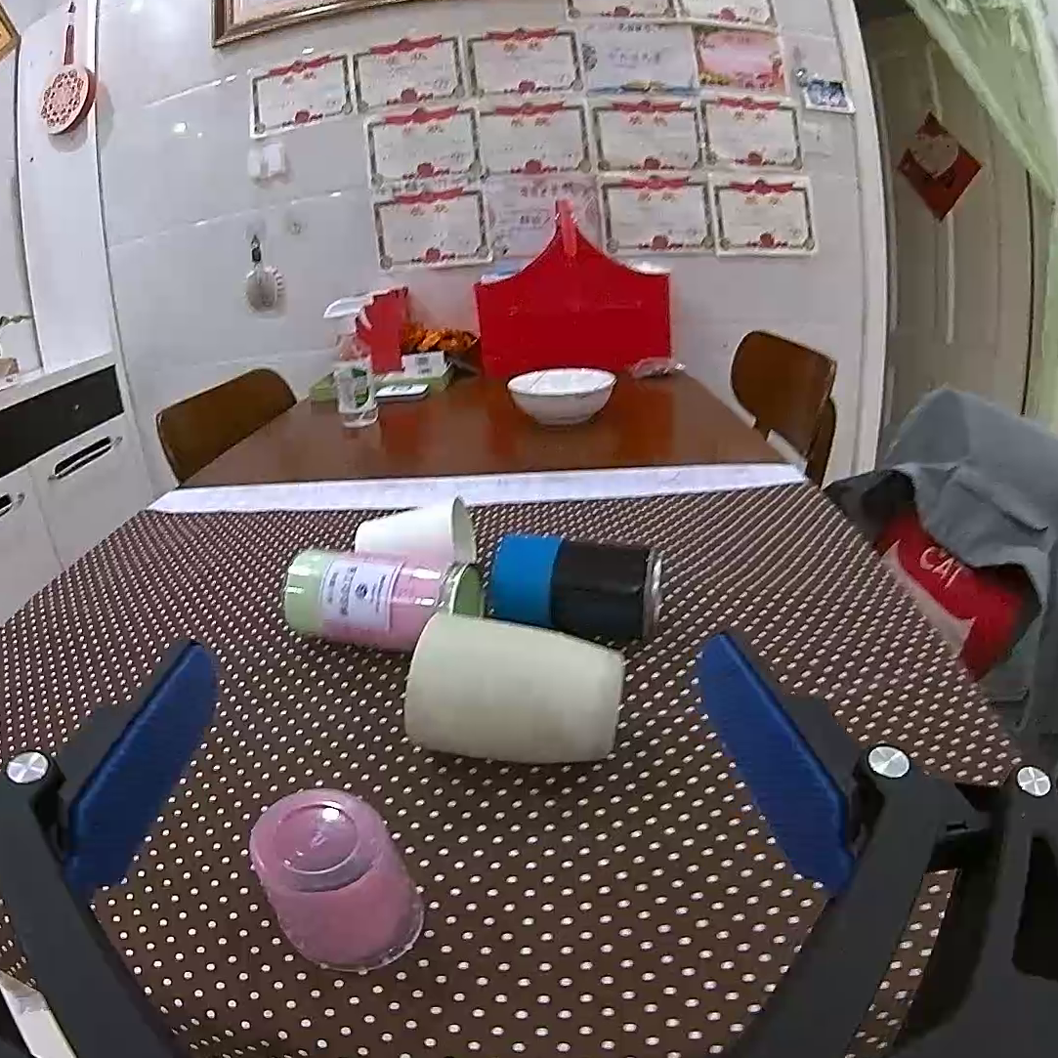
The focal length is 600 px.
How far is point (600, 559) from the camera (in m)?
0.394
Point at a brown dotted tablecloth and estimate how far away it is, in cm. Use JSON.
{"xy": [554, 894], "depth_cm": 22.3}
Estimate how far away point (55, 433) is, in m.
1.318
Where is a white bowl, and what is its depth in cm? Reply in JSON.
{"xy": [563, 396], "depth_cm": 86.6}
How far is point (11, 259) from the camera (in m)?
1.433
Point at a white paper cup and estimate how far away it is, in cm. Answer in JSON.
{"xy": [413, 531], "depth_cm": 47.6}
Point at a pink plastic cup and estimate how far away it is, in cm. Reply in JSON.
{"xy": [336, 880], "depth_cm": 17.8}
